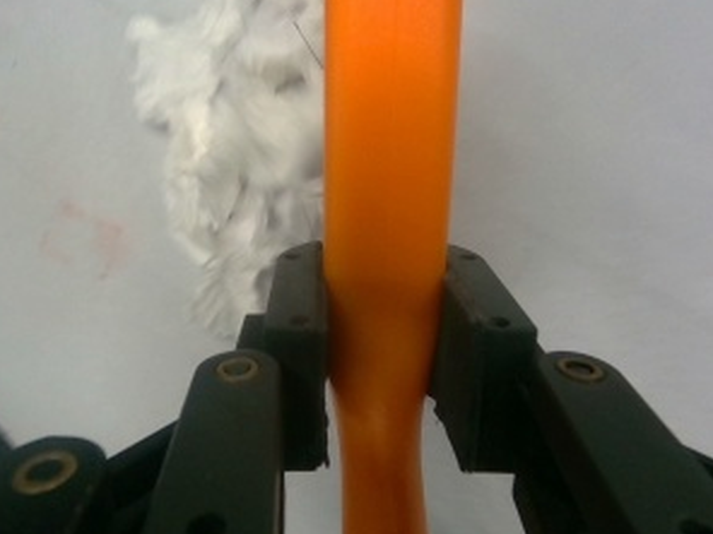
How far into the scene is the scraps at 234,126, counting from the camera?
20.9 centimeters
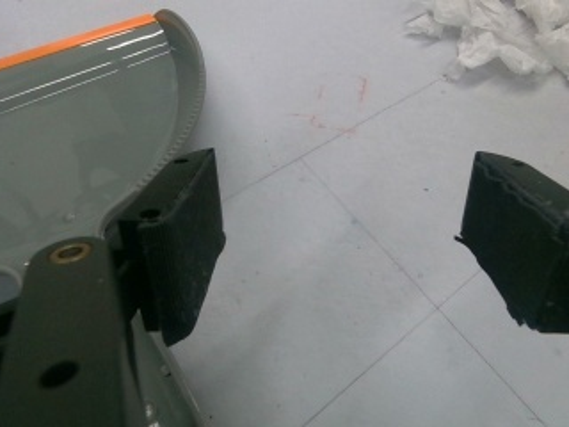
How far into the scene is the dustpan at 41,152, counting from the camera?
19.4 centimeters
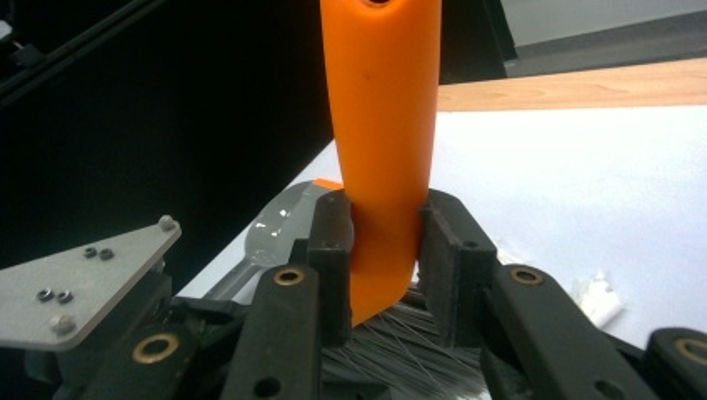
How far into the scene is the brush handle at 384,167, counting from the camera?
8.8 centimeters
